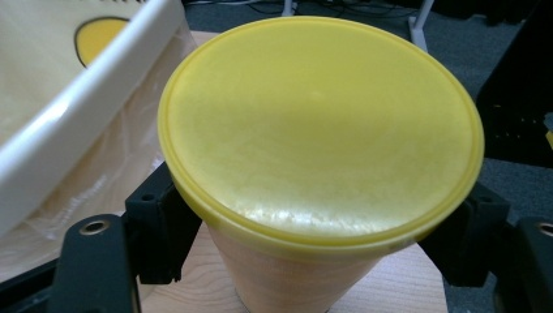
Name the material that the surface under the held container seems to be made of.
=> Wood or wood laminate
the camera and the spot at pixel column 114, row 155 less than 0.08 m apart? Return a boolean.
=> false
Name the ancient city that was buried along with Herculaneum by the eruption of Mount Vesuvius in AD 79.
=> Pompeii
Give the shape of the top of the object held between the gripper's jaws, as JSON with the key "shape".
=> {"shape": "round"}
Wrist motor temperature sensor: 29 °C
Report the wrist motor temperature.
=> The wrist motor temperature is 29 °C.
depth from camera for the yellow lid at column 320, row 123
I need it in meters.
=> ~0.071 m
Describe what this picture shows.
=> A black gripper is around a tapered container with a round yellow lid above a light wood-look surface, with a white-rimmed bin holding a clear plastic liner to the left.
